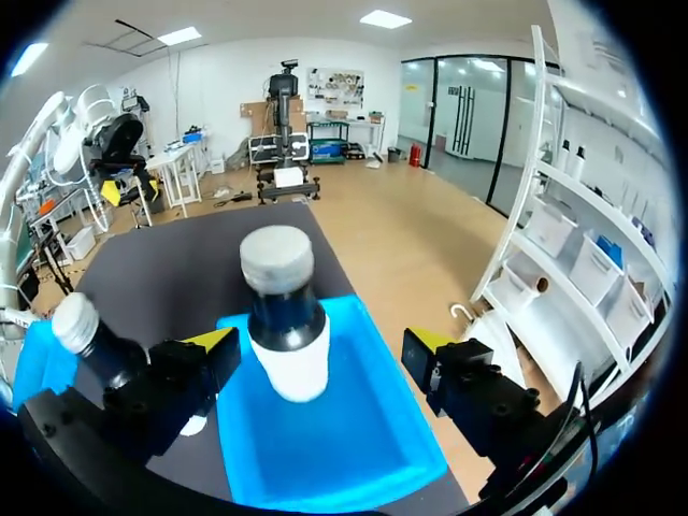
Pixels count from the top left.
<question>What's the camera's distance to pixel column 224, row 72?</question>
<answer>267 cm</answer>
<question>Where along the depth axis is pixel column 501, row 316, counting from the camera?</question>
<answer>103 cm</answer>
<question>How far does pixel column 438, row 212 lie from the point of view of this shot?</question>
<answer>244 cm</answer>
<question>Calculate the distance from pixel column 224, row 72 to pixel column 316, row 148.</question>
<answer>228 cm</answer>
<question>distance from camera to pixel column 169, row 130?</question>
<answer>288 cm</answer>
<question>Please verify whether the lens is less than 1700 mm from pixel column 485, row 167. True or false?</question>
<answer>false</answer>
